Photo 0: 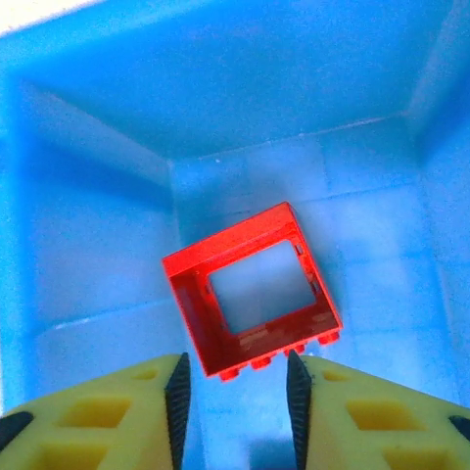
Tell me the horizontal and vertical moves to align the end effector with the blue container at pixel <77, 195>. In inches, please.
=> left 2 inches, then up 1 inch
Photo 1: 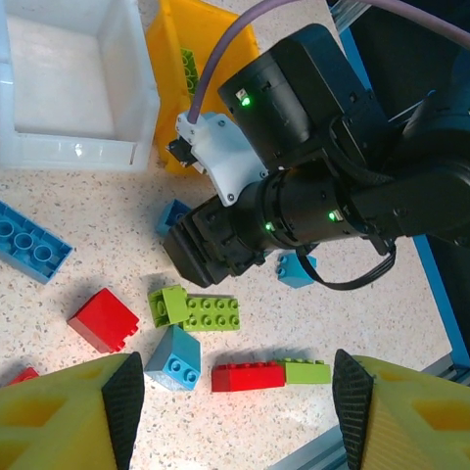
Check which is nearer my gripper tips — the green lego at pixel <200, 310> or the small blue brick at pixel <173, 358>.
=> the small blue brick
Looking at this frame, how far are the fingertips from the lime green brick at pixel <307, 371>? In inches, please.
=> ~13 inches
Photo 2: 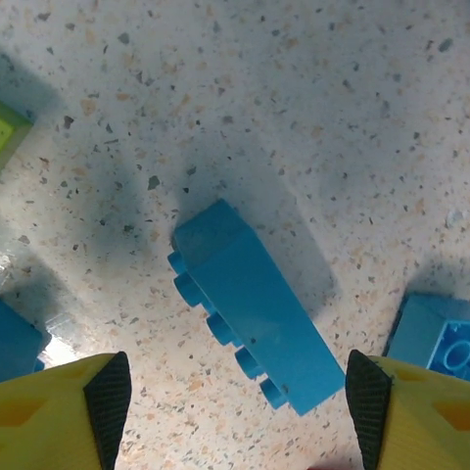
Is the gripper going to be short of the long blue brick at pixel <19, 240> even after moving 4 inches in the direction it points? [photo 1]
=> yes
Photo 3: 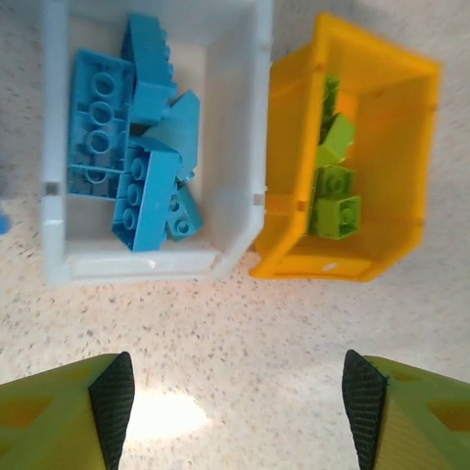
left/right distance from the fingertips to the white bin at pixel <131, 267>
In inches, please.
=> left 3 inches
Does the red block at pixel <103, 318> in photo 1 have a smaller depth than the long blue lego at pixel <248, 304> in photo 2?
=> no
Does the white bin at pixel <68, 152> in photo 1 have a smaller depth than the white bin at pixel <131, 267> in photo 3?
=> no
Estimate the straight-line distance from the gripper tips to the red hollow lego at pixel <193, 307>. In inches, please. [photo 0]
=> ~4 inches
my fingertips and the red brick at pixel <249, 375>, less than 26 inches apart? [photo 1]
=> yes
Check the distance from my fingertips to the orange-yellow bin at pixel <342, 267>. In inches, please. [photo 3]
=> ~9 inches
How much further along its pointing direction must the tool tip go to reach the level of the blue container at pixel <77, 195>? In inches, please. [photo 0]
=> ~2 inches
